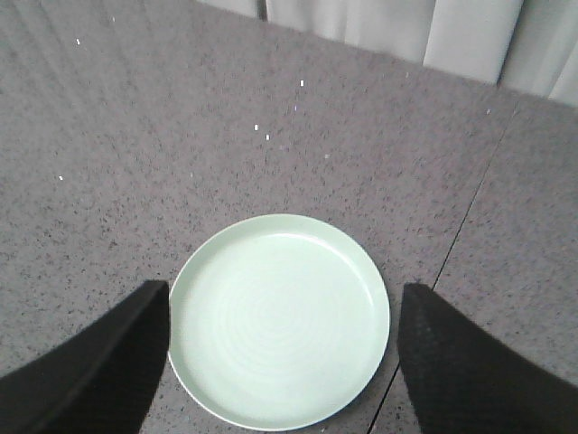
Give the distance from the end effector fingertips to the pale mint-green plate located at (280, 306). (Unit: cm) Digits only.
29
